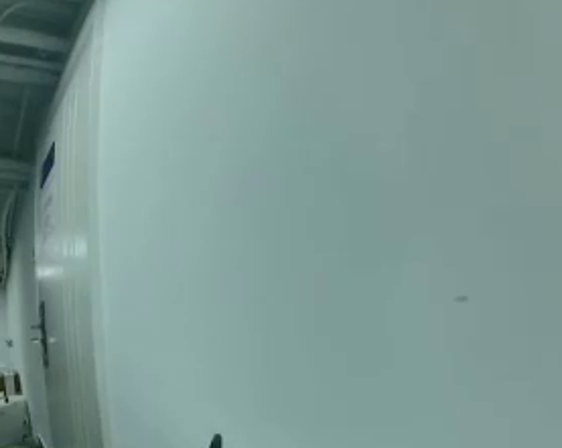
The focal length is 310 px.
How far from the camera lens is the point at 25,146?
62.44 inches

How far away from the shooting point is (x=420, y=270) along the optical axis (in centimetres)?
21.6

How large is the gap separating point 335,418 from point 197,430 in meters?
0.209

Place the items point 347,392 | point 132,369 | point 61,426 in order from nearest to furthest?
point 347,392 < point 132,369 < point 61,426

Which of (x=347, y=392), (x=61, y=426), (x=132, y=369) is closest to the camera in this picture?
(x=347, y=392)

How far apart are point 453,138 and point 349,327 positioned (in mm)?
154

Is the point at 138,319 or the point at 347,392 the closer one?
the point at 347,392

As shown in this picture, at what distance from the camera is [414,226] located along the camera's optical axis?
22.4 centimetres

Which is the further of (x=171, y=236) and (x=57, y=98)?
(x=57, y=98)

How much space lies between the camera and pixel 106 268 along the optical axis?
568 millimetres

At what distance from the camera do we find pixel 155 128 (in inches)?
19.08

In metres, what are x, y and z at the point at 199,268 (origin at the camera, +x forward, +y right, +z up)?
(0.368, -0.098, -0.052)

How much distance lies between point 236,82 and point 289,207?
176 millimetres

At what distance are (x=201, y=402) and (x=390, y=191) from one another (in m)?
0.311

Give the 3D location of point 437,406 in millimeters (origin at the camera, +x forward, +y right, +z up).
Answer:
(185, 114, -113)

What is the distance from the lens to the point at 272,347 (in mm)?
281

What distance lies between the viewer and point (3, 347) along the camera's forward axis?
274.4 centimetres

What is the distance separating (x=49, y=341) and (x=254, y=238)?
1131 millimetres

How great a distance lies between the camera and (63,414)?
29.91 inches

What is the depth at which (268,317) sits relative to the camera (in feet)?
0.951

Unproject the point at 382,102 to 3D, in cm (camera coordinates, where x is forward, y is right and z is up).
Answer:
(25.4, 8.0, 9.6)

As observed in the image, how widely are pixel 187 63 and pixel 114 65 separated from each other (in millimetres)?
349

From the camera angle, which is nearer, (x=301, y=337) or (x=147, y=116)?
(x=301, y=337)
